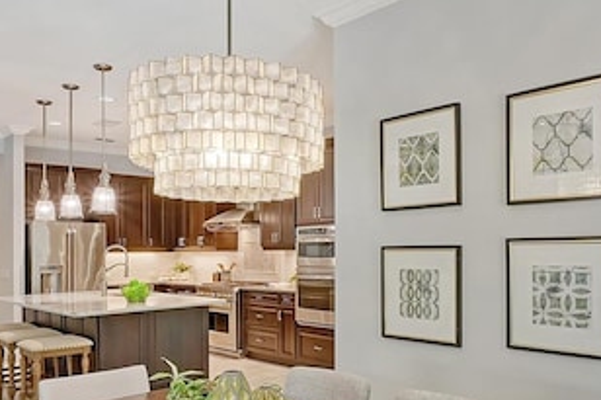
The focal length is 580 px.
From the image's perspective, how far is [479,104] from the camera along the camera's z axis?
2942 millimetres

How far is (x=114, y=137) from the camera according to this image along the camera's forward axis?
7693 millimetres

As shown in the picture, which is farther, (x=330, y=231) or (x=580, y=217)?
(x=330, y=231)

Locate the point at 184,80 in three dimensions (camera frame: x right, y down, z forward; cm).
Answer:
(-38, -39, 198)

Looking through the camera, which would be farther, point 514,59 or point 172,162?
point 514,59

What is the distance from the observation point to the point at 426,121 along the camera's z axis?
3179 millimetres

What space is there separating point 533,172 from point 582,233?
14.3 inches

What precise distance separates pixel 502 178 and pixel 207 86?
1.58 metres

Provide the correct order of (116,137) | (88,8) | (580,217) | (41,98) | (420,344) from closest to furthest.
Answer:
(580,217), (420,344), (88,8), (41,98), (116,137)

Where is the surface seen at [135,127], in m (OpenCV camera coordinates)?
(-0.59, -0.25, 2.18)

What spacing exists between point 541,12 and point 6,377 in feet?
18.7

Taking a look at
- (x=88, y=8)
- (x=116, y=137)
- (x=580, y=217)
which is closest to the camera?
(x=580, y=217)

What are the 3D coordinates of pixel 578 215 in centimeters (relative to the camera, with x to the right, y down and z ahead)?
(125, 7, 251)

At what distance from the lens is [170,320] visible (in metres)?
5.30

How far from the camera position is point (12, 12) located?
12.5 feet

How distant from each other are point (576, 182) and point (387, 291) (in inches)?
49.4

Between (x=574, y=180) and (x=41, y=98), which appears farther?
(x=41, y=98)

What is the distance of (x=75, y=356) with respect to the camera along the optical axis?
4932 millimetres

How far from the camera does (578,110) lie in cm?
254

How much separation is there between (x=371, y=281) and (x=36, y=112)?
458 cm

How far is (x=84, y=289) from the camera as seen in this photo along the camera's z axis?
7.55 meters

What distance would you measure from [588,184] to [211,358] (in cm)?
555

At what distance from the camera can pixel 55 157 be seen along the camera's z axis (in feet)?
27.5
